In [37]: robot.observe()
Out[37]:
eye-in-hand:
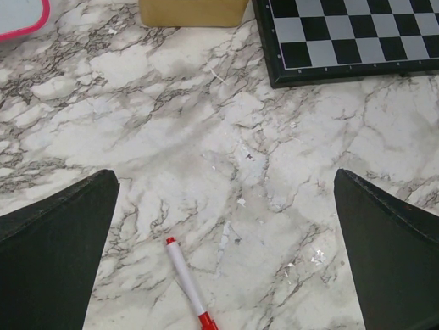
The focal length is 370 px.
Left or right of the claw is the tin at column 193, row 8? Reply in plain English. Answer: In the photo, the tin at column 193, row 8 is found to the left of the gripper.
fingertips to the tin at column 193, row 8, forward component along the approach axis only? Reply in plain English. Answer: Ignoring sideways offset, the tin at column 193, row 8 is ahead of the fingertips along the tool axis by 257mm.
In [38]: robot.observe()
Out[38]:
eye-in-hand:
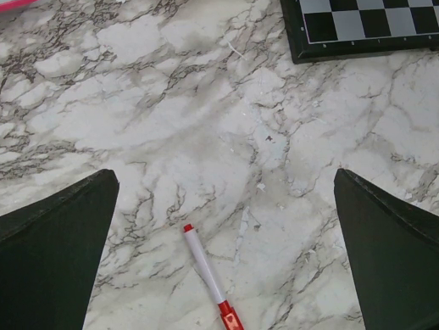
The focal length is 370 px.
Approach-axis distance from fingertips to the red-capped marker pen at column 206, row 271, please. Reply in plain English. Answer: Looking down the gripper's axis, the fingertips are behind the red-capped marker pen at column 206, row 271 by 29mm.
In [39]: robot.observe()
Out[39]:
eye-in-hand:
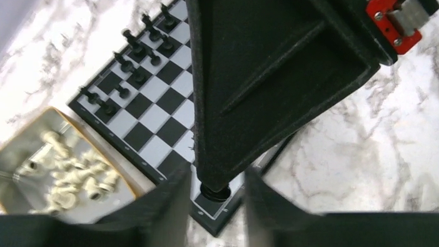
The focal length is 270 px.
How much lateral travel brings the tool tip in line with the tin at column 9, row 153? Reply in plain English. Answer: Compared with the fingertips, the tin at column 9, row 153 sits off to the side by 280mm left.
